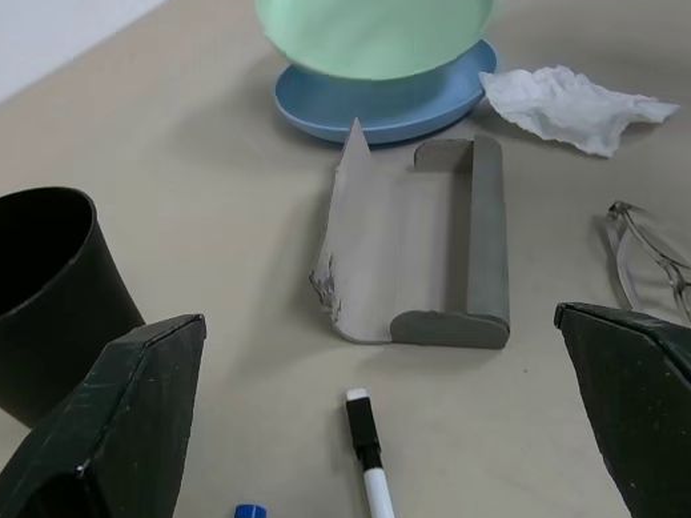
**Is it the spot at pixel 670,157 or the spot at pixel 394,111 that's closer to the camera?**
The spot at pixel 670,157.

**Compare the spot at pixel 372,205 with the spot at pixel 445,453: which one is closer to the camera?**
The spot at pixel 445,453.

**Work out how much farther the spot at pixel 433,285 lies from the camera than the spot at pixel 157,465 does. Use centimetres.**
Roughly 20.6 cm.

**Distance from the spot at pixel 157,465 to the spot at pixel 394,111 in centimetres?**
Roughly 36.5 cm.

